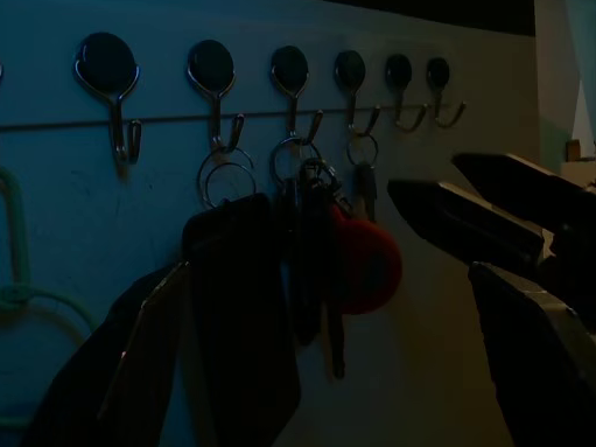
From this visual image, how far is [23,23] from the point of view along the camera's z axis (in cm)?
13.3

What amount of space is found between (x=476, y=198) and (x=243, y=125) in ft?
0.319

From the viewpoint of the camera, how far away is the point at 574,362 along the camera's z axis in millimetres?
68

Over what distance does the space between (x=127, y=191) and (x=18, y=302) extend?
48mm

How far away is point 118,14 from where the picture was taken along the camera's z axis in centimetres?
15.4

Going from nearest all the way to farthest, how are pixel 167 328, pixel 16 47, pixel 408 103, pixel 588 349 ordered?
1. pixel 588 349
2. pixel 167 328
3. pixel 16 47
4. pixel 408 103

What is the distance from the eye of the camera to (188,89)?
0.564 feet

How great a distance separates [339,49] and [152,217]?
0.429 ft

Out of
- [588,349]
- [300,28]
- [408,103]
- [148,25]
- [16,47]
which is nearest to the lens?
[588,349]

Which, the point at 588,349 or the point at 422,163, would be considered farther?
the point at 422,163

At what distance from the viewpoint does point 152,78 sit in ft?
0.531

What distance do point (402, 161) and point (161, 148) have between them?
14.9 cm

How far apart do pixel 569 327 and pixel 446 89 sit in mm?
259

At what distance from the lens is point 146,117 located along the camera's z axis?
161mm

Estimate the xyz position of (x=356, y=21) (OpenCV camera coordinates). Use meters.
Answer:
(0.030, -0.106, 0.245)

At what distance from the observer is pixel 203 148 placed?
0.178 metres

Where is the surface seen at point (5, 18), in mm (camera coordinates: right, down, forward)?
(-82, -58, 130)

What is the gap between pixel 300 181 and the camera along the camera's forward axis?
20.9cm

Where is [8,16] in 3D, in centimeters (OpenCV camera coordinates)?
(-8.2, -5.8, 13.0)

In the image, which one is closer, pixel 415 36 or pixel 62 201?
pixel 62 201

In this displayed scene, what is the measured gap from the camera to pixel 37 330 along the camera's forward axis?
13.8 centimetres

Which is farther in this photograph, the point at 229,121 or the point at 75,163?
the point at 229,121

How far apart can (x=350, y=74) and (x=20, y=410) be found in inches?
7.62
